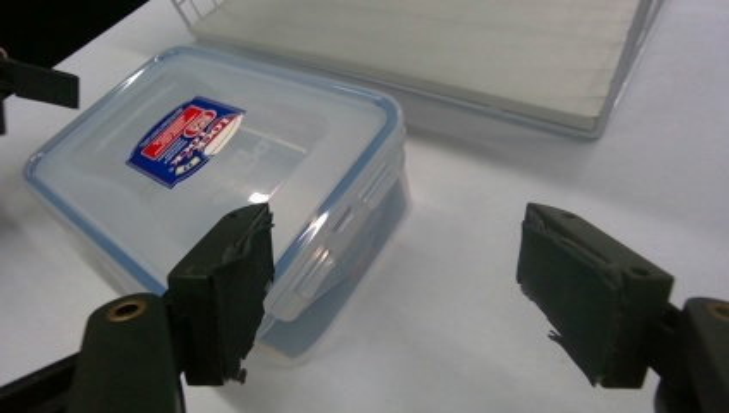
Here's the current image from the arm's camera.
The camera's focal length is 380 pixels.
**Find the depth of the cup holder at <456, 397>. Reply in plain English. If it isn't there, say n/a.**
n/a

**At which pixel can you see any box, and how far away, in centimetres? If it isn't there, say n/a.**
<224, 198>, 15.6 centimetres

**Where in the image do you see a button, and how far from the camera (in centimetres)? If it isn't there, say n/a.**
n/a

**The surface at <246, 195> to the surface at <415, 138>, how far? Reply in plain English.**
About 12.7 centimetres apart.

